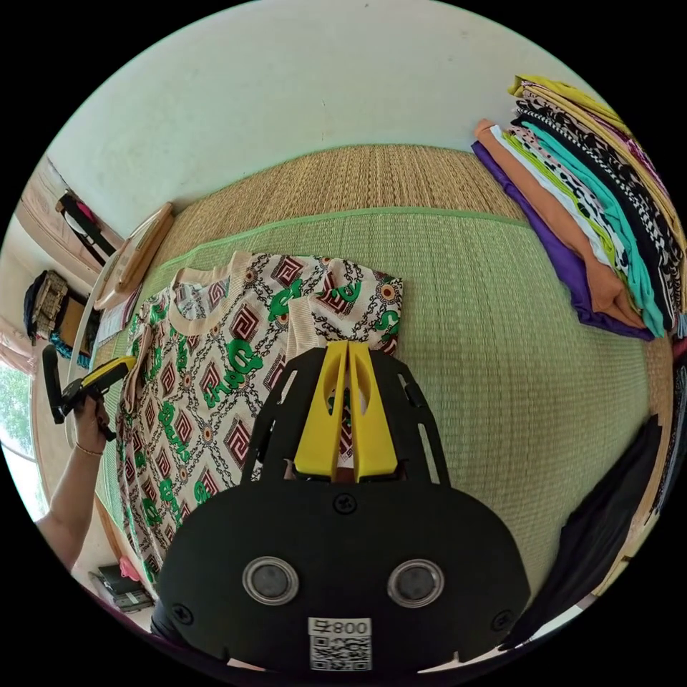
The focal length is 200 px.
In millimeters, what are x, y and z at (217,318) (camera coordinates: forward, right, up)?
(249, -181, 43)

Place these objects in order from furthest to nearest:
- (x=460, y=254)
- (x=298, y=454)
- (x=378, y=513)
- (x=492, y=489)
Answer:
(x=460, y=254) > (x=492, y=489) > (x=298, y=454) > (x=378, y=513)

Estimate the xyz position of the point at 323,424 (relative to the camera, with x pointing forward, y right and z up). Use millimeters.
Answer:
(72, -8, -29)

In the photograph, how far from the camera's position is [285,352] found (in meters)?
0.212

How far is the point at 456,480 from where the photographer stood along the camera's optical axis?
0.472 feet

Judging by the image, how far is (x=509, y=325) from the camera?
168 millimetres

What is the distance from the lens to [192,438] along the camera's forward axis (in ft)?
0.692

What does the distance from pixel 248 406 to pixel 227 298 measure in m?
0.155

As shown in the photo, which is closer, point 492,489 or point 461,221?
point 492,489

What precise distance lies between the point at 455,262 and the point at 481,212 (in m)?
0.119

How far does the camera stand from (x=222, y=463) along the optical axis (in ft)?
0.633

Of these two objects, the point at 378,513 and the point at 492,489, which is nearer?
the point at 378,513

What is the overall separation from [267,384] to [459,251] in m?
0.272

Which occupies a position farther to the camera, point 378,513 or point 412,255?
point 412,255

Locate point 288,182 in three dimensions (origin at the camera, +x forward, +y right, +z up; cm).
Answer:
(31.3, -11.5, 33.4)

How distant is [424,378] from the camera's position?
0.177 metres

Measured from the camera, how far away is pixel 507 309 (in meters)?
0.173

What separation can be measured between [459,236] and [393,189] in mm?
136

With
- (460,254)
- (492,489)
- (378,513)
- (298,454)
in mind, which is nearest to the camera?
(378,513)

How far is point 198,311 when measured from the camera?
0.264 metres

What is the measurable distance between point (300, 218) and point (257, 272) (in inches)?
4.36

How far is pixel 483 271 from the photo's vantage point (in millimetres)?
190

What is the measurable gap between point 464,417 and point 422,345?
0.079 meters
